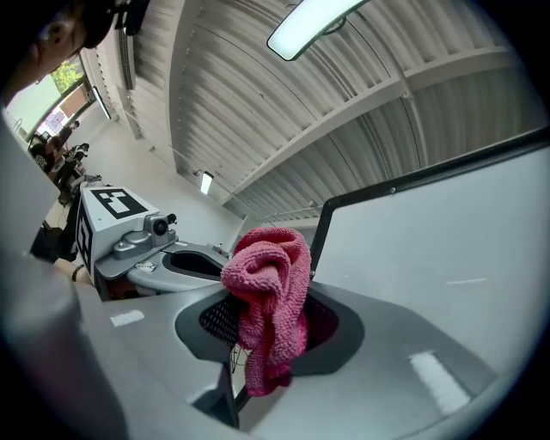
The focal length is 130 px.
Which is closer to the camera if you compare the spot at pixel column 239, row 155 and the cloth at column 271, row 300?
The nearer one is the cloth at column 271, row 300.
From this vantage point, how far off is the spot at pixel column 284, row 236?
10.6 centimeters from the camera.
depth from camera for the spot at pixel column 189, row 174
Around 328.8 centimeters.
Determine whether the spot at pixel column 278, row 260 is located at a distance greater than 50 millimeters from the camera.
Yes.
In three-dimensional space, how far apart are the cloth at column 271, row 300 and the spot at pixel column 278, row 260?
2.5 centimeters
